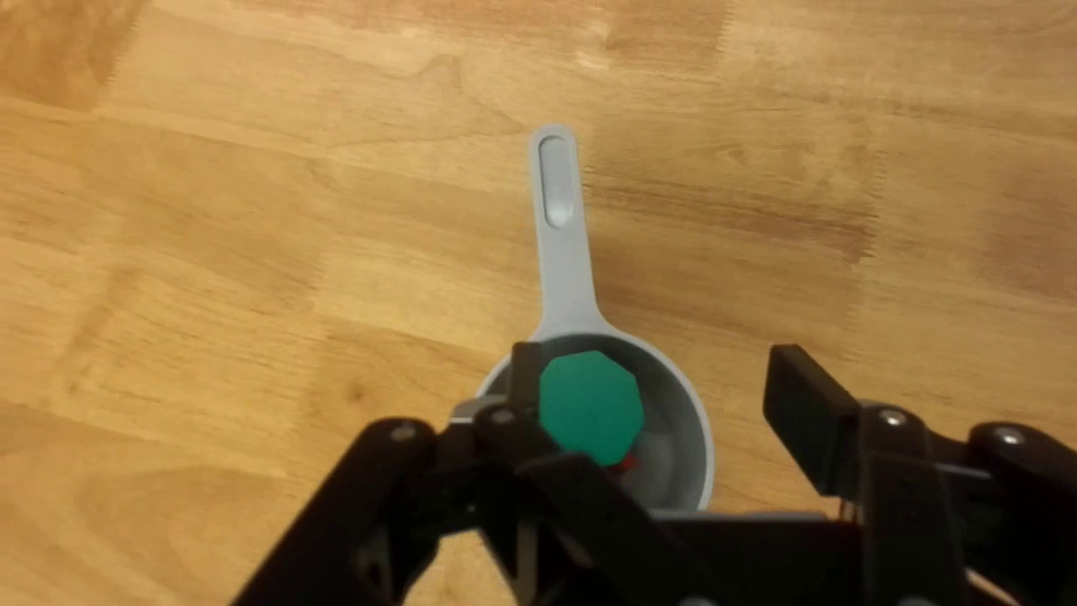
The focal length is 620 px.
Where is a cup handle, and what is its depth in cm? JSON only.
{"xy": [570, 305], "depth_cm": 22.0}
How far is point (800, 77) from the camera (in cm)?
29.8
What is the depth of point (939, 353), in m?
0.260
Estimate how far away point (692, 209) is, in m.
0.287
